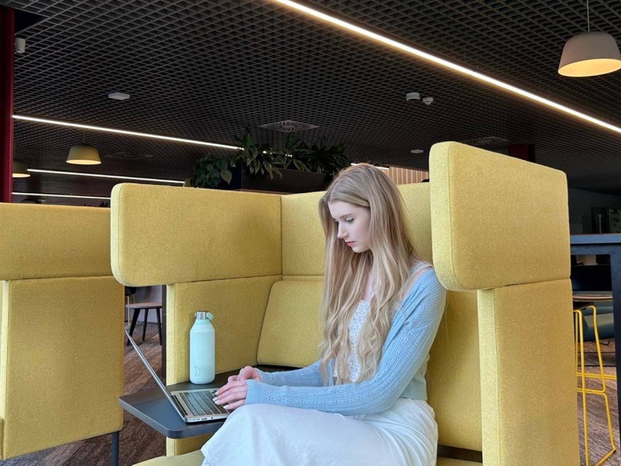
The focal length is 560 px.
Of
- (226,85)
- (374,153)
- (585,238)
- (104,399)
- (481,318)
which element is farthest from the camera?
(374,153)

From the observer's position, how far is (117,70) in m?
5.50

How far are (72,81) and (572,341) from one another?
18.4 ft

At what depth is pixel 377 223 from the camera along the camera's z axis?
59.5 inches

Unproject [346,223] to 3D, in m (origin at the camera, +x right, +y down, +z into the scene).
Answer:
(0.10, -0.03, 1.57)

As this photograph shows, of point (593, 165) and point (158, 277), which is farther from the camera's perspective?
point (593, 165)

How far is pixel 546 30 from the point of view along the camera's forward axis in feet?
15.5

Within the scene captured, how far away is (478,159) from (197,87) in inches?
206

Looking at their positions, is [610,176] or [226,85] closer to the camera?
[226,85]

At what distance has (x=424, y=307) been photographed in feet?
4.58

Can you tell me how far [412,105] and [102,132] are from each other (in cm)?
453

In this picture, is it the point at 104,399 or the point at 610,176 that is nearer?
the point at 104,399

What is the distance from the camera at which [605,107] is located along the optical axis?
7184 mm

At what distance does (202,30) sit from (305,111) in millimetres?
2604

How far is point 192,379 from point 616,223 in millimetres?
19320

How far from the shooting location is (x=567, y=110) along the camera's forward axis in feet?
23.2

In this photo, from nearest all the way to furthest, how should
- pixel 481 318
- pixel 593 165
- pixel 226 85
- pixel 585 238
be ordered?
1. pixel 481 318
2. pixel 585 238
3. pixel 226 85
4. pixel 593 165

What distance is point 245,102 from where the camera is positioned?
6648 millimetres

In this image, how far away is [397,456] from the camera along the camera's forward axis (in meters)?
1.30

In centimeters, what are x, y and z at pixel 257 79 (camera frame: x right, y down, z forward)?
(-55, -160, 582)

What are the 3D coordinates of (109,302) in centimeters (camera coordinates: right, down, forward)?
(-92, 32, 257)

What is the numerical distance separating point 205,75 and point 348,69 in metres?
1.45

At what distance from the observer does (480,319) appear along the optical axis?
1330 mm
